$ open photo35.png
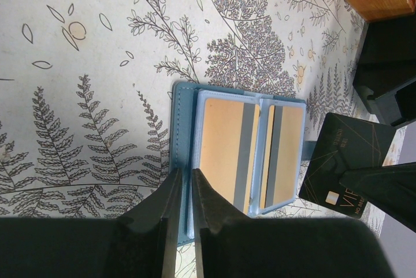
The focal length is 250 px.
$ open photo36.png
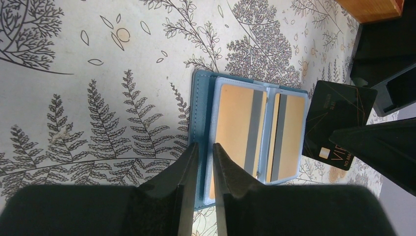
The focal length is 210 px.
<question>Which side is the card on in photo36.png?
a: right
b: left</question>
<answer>a: right</answer>
